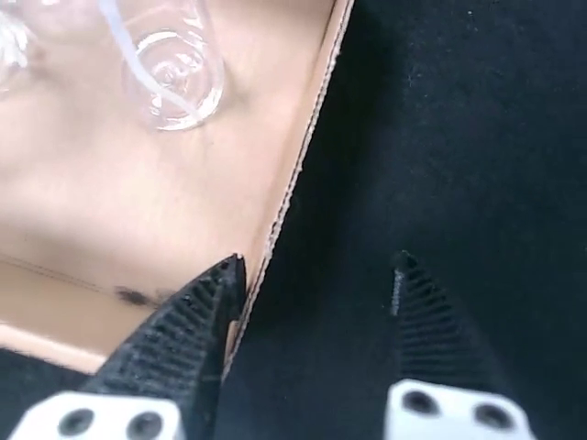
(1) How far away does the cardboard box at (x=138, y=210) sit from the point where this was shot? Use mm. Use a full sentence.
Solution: The depth of the cardboard box at (x=138, y=210) is 163 mm.
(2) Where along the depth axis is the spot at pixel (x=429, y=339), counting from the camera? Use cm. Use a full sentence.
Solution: In camera coordinates, the spot at pixel (x=429, y=339) has a depth of 9.5 cm.
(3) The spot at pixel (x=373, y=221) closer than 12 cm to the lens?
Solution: Nope.
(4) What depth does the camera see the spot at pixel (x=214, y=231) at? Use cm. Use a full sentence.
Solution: The spot at pixel (x=214, y=231) has a depth from the camera of 16.2 cm.
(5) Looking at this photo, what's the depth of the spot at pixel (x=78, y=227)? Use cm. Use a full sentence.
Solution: The spot at pixel (x=78, y=227) has a depth from the camera of 16.2 cm.
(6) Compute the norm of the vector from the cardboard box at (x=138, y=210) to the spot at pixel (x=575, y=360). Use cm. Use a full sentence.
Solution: Taking depth into account, the cardboard box at (x=138, y=210) and the spot at pixel (x=575, y=360) are 18.9 cm apart.
